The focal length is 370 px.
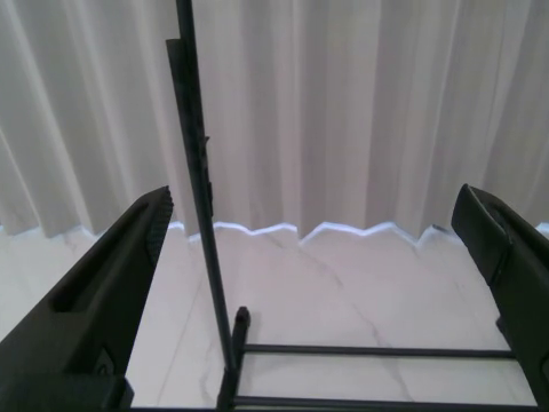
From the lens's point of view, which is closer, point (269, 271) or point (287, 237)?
point (269, 271)

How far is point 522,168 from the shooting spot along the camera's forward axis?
1221 millimetres

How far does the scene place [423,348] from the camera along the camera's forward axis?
0.923 meters

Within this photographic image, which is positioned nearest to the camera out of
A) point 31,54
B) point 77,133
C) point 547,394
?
point 547,394

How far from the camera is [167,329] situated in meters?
1.035

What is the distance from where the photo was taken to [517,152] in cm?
119.5

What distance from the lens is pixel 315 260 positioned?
1.274 meters

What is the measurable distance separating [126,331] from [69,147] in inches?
51.82

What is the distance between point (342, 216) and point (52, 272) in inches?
40.69

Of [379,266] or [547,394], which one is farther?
[379,266]

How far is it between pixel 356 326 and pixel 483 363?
31.8 centimetres

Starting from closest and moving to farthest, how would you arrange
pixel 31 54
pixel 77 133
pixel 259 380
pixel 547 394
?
1. pixel 547 394
2. pixel 259 380
3. pixel 31 54
4. pixel 77 133

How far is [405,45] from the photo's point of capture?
3.539 ft

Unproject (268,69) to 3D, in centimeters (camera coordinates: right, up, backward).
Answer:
(-1.7, 42.4, -115.0)

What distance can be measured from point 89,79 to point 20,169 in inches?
16.76

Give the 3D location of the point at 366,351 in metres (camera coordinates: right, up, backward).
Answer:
(0.236, -0.371, -0.930)

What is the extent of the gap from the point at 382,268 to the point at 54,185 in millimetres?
1217

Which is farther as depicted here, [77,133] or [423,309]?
[77,133]

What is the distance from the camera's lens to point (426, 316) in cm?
103.8

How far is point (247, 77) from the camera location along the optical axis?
3.785ft

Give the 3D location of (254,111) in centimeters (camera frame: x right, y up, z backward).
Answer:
(-6.2, 30.6, -120.9)

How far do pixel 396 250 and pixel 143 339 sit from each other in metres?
0.863

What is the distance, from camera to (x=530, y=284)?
0.145 m
